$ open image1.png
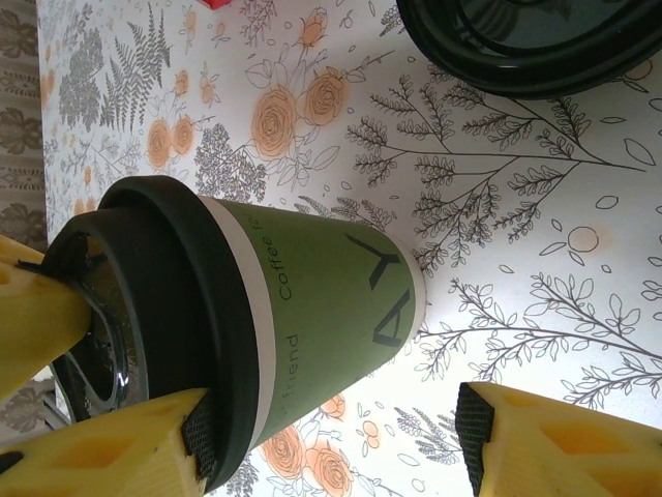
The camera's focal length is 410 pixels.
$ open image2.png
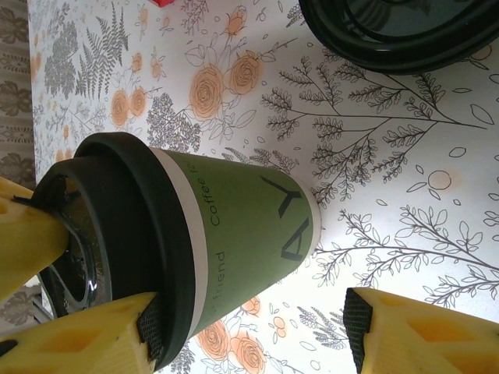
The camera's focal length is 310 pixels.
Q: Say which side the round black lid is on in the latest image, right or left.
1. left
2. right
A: 2
